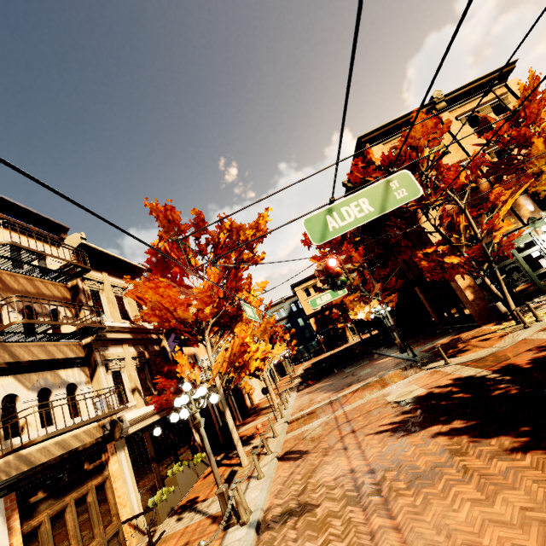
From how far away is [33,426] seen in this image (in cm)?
762

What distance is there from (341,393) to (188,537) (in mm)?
10386

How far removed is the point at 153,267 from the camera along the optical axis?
12.4 m

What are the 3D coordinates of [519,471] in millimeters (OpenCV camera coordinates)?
(4212, 3394, 4672)

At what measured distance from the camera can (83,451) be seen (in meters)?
8.20

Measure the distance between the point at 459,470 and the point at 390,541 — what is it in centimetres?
200

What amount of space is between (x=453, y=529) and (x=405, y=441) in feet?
10.9

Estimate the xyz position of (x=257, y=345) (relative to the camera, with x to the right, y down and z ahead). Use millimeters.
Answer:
(-758, 3505, 13117)

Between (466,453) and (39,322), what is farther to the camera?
(39,322)

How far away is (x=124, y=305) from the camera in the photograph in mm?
13914

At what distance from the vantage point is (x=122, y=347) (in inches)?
477

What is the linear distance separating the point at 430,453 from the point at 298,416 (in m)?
9.96

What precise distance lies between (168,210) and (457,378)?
529 inches

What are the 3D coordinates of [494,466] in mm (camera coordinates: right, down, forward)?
(4090, 3569, 5043)

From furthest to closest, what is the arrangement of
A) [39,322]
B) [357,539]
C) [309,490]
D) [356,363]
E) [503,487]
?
[356,363] > [39,322] > [309,490] > [357,539] > [503,487]

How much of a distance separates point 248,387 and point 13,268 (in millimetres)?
9381

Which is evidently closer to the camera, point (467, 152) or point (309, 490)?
point (309, 490)

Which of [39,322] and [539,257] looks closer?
[39,322]

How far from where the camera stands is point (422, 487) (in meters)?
5.36

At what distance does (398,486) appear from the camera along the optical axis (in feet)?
18.7

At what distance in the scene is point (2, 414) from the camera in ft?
23.7

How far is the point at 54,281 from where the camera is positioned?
34.9ft

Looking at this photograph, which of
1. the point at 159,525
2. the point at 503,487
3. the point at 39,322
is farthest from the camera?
the point at 159,525
